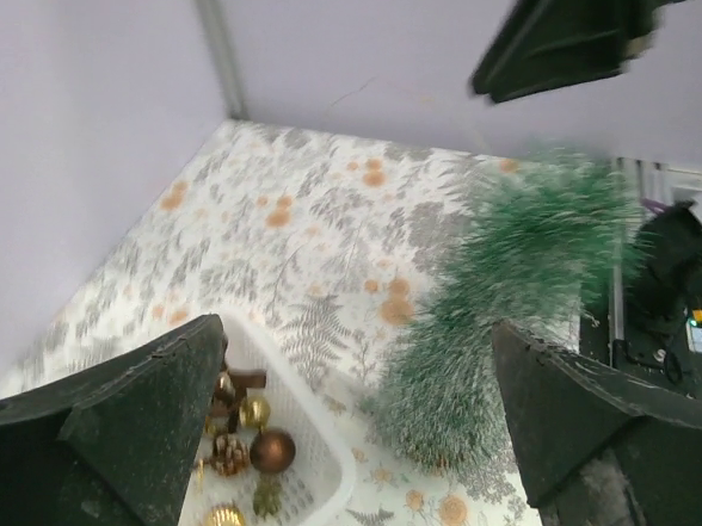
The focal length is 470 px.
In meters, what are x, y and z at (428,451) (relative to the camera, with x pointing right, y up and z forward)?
(0.082, -0.201, 0.491)

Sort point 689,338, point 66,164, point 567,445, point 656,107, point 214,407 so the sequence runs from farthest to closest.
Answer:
point 656,107 → point 66,164 → point 689,338 → point 214,407 → point 567,445

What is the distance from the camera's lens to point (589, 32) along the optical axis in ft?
0.888

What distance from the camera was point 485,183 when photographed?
789 mm

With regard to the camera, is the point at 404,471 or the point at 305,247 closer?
the point at 404,471

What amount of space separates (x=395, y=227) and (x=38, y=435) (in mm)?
686

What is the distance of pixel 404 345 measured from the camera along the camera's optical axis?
597 mm

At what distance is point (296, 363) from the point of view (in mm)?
593

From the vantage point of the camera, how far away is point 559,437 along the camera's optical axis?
9.7 centimetres

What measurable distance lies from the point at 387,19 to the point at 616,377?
0.783 meters

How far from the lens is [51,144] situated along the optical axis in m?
0.611

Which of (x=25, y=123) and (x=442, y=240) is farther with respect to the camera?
(x=442, y=240)

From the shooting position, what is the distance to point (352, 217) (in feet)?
2.488

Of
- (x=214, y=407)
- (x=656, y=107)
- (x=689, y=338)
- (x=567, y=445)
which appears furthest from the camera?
(x=656, y=107)

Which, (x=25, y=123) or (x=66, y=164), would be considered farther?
(x=66, y=164)

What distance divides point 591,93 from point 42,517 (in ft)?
2.811

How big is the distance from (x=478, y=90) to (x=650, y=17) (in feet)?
0.353

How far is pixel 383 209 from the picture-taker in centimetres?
76.6

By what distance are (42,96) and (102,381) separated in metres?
0.642

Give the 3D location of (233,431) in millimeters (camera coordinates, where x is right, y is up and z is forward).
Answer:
(-129, -185, 511)

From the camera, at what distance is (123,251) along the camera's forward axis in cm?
74.8

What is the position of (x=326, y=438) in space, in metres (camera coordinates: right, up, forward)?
(-0.022, -0.160, 0.423)

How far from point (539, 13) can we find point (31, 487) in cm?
31.2
